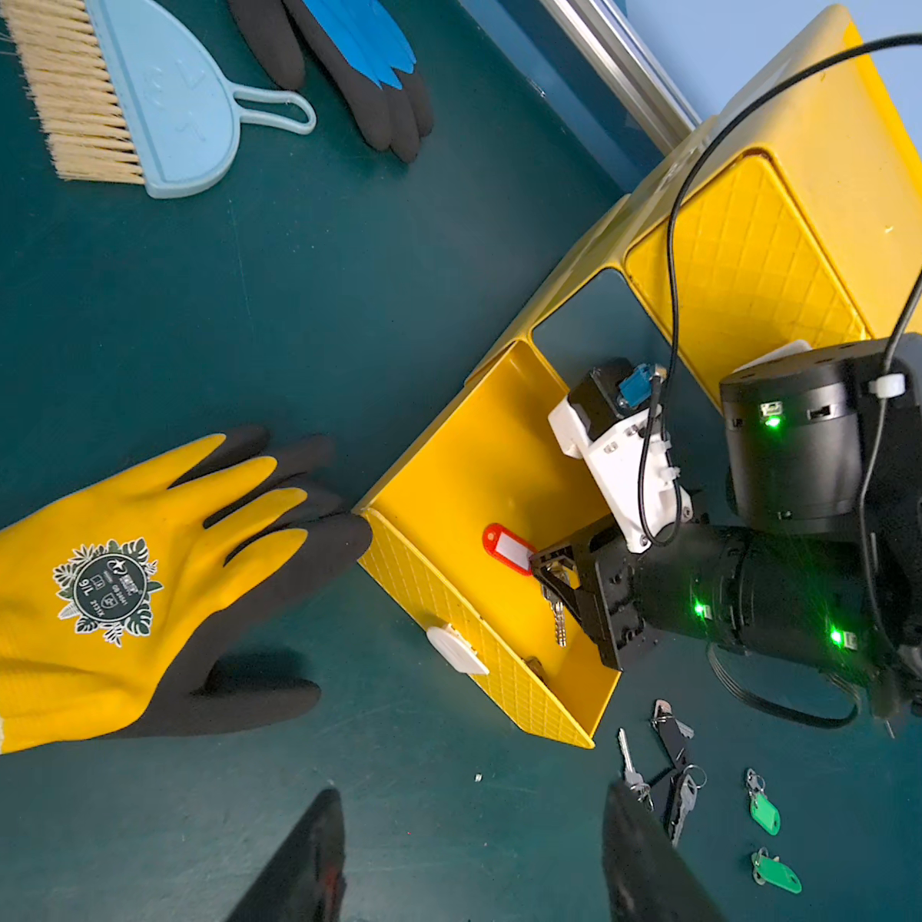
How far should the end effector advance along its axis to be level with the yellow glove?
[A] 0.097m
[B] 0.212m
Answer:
A
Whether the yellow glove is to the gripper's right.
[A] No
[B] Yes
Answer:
A
